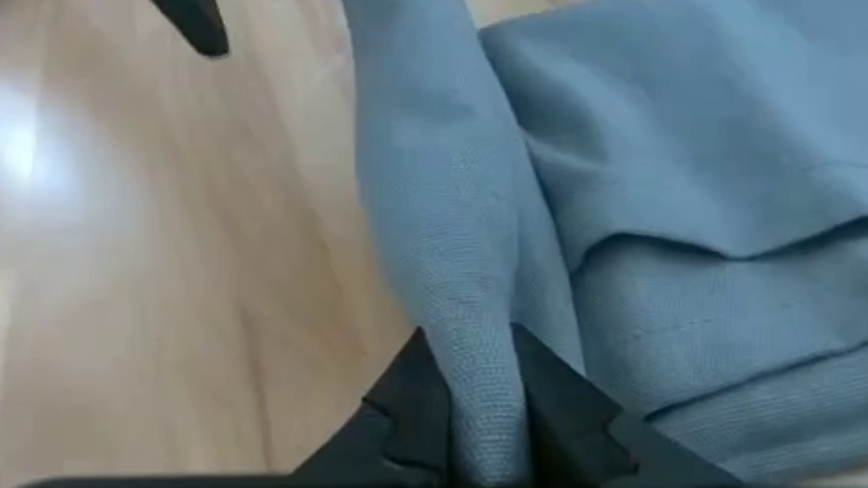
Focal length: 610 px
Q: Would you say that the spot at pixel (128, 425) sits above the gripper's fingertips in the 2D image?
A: No.
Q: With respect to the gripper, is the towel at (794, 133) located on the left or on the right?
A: Right, judging by the image.
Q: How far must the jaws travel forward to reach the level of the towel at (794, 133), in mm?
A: Roughly 19 mm ahead of the tips.
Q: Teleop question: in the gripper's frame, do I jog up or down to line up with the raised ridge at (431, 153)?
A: Move up.
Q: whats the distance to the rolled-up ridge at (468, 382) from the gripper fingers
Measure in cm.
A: The gap is 2.9 cm.
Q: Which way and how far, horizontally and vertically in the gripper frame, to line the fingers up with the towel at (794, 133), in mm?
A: The gripper should go 60 mm to the right and 36 mm up.
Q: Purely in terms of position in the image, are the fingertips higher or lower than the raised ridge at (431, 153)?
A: In the image, the fingertips appear lower than the raised ridge at (431, 153).
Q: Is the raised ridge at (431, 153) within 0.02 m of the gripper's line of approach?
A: No.
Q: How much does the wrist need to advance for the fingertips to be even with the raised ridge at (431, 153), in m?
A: 0.007 m.
